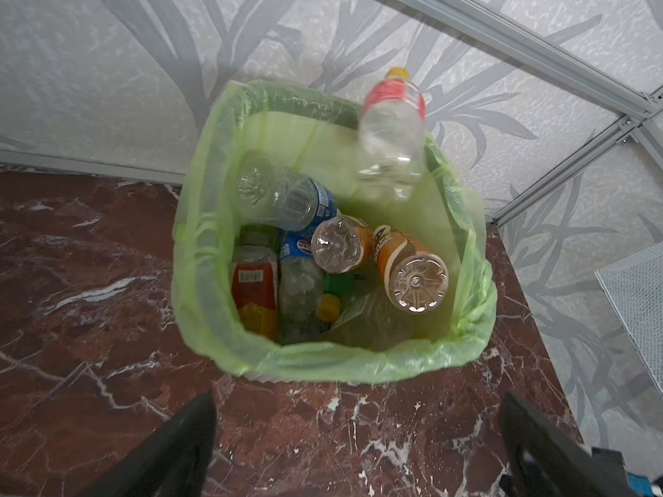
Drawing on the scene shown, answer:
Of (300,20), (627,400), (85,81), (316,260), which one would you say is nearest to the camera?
(316,260)

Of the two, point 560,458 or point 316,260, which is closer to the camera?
point 560,458

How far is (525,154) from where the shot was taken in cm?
62.7

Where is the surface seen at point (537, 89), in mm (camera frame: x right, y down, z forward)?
(381, -274, 491)

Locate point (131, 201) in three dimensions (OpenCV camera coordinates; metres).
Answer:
(-0.325, -0.073, 0.501)

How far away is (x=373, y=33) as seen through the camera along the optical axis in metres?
0.393

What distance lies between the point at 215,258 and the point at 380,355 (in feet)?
0.403

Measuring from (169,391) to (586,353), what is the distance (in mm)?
852

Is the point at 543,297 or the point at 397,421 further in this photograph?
the point at 543,297

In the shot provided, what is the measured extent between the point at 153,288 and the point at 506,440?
19.13 inches

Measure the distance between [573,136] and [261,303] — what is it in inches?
29.33

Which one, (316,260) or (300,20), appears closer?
(316,260)

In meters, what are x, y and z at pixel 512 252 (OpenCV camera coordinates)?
(0.531, 0.010, 0.791)

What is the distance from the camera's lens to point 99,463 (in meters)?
0.355

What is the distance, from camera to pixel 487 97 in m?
0.496

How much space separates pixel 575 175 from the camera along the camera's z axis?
0.659 m

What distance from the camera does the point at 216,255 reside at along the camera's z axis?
0.627 ft

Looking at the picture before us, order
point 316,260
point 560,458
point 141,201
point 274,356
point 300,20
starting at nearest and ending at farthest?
point 560,458
point 274,356
point 316,260
point 300,20
point 141,201

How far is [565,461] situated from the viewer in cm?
6.1

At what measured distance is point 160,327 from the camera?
434 mm

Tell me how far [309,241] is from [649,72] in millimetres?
687

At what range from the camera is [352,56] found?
1.367ft

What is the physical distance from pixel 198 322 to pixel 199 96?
39.0 cm
